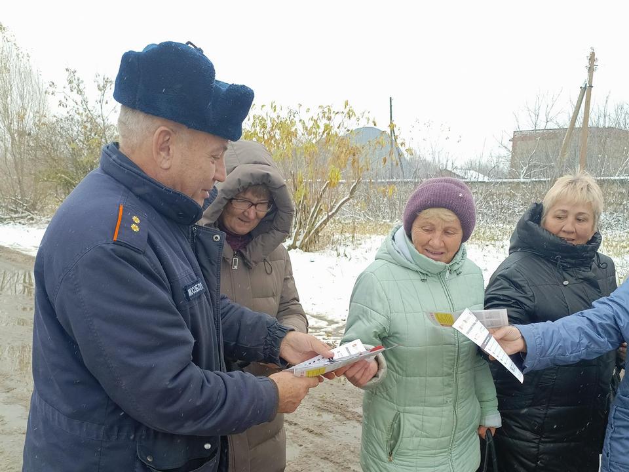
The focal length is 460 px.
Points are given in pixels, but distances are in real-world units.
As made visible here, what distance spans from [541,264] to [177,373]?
2.11 metres

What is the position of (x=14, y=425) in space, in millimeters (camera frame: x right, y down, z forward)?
(-2483, 1571, 3785)

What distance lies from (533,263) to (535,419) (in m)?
0.84

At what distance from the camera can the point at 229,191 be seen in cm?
246

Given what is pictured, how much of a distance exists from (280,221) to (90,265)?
1539mm

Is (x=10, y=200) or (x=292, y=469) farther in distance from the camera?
(x=10, y=200)

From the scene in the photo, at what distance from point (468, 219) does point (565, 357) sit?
0.78 meters

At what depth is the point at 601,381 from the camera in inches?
98.0

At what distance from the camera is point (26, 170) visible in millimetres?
20734

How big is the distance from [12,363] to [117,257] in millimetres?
4791

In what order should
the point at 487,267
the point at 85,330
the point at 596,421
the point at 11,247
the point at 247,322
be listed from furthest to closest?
the point at 11,247 → the point at 487,267 → the point at 596,421 → the point at 247,322 → the point at 85,330

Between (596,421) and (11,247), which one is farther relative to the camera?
(11,247)

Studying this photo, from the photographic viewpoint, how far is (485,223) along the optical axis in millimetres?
13516

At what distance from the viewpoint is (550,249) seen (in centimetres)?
256

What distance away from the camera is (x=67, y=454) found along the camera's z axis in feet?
4.37

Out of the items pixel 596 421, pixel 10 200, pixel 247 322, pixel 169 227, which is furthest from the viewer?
pixel 10 200

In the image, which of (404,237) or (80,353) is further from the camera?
(404,237)

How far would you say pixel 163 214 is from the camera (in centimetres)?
151

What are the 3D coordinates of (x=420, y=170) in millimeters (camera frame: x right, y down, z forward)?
(3318, -2052, 14242)

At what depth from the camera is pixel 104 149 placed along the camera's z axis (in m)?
1.50

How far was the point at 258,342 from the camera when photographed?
6.80 feet

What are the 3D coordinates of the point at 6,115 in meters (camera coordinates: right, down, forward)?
(-14.11, -5.50, 20.92)

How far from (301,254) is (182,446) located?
8.68m
